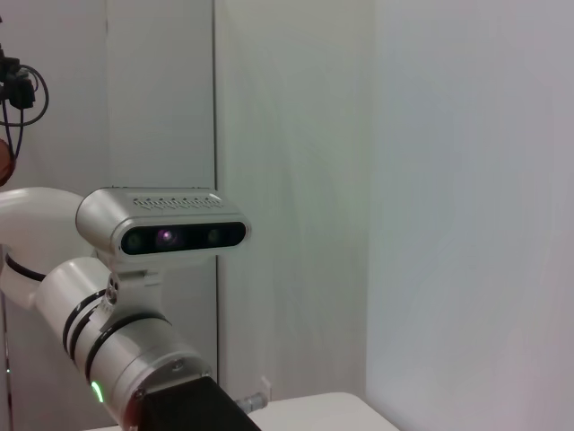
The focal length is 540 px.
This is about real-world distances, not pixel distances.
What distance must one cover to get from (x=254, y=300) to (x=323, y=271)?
0.561 meters

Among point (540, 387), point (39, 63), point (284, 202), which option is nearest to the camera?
point (540, 387)

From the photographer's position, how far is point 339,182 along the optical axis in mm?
1341

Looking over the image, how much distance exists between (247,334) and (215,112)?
2.987ft

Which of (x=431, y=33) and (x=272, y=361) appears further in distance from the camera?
(x=272, y=361)

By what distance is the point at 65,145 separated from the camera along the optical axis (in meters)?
2.078

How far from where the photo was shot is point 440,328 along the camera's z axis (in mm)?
676

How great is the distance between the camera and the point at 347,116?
129.5 cm

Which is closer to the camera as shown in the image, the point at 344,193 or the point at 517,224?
the point at 517,224

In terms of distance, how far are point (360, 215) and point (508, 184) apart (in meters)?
0.691

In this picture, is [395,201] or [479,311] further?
[395,201]

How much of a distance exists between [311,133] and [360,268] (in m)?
0.416

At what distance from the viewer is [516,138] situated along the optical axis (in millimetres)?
555

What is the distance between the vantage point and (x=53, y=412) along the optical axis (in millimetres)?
2219

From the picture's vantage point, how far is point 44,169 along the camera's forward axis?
2070 mm

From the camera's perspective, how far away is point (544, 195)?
1.727ft

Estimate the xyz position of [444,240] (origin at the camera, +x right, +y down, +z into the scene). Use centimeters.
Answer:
(18.4, 2.8, 66.2)

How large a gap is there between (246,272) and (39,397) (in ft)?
3.317

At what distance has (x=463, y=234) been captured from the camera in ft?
2.071

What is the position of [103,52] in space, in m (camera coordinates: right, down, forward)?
(-0.715, -0.621, 2.070)

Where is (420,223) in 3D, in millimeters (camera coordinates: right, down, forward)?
(164, 8, 701)

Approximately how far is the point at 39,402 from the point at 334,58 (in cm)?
181.2

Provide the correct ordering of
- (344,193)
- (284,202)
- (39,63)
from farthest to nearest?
(39,63), (284,202), (344,193)
